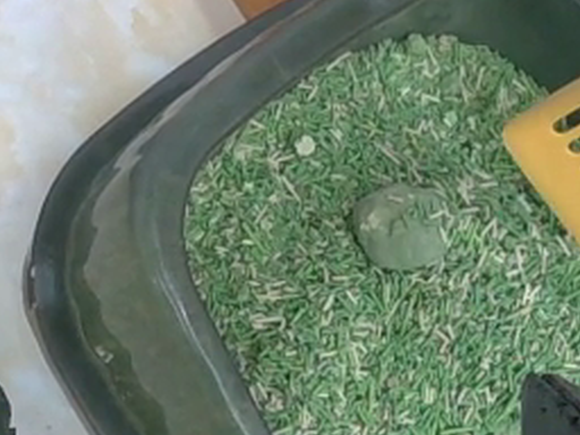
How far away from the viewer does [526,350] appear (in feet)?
1.091

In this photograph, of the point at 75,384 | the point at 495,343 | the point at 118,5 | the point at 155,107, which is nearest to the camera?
the point at 75,384

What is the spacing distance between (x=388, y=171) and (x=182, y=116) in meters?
0.139

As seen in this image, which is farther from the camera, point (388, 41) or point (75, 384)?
point (388, 41)

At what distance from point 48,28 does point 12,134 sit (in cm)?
4.9

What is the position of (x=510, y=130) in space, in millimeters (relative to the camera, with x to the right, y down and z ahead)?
(63, -25, 258)

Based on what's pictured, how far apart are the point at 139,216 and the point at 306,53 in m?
0.067

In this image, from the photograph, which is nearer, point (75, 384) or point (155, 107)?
point (75, 384)

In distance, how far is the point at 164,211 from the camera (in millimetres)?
226

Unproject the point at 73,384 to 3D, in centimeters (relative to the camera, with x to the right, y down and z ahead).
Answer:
(-6.3, 4.8, 25.2)

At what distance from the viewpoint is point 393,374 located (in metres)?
0.329

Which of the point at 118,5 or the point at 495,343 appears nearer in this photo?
the point at 495,343

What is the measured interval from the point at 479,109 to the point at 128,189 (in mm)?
201

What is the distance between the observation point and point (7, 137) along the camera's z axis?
33.7 cm

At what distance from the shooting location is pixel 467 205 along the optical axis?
0.352 m

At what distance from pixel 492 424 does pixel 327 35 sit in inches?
6.21

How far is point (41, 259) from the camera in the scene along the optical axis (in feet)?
0.860

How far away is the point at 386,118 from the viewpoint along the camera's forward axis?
363 millimetres

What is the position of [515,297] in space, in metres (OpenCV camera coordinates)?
(0.086, 0.031, 0.339)

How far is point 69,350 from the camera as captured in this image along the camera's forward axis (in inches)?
9.97

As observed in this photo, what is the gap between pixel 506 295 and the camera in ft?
1.113

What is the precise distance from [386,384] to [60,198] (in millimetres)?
139

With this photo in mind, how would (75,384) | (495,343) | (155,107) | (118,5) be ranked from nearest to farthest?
(75,384) < (155,107) < (495,343) < (118,5)
